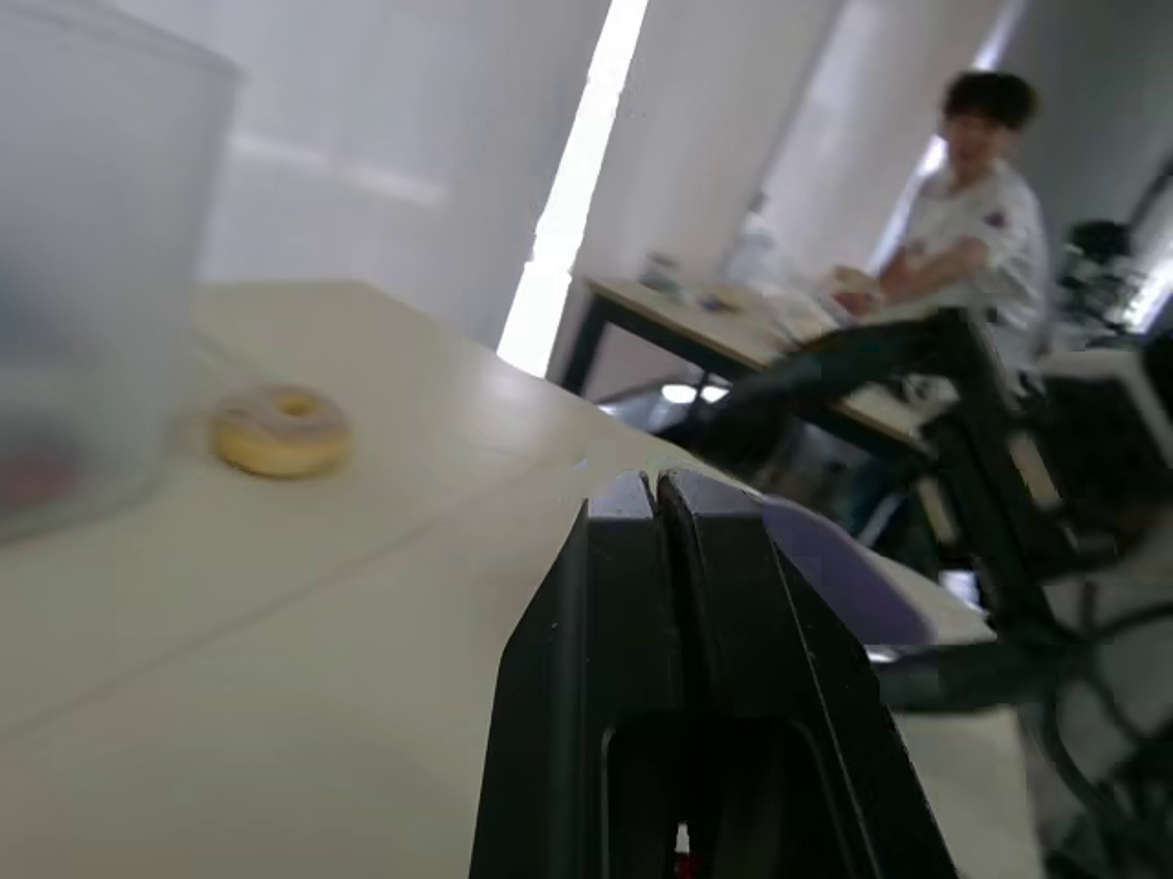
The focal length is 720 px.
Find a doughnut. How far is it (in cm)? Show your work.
Pixel: (283, 431)
Edge pixels: (209, 432), (350, 432)
Span in pixels = 350 − 209 = 141 px
Real span ≈ 8.6 cm
Depth = focal length × real span / span in pixels = 720 × 8.6 / 141 = 43.9 cm
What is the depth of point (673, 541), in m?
0.075
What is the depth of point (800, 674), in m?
0.061
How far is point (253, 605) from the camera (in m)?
0.344
